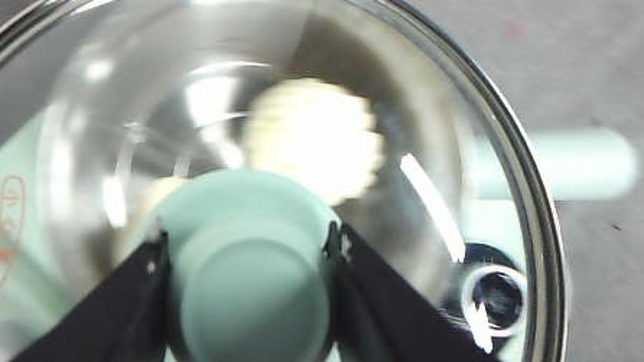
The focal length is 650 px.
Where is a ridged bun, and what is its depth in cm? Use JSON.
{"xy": [315, 131], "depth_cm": 18.4}
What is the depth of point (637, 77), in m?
0.419
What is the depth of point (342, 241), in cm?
11.2
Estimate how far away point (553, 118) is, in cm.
40.6
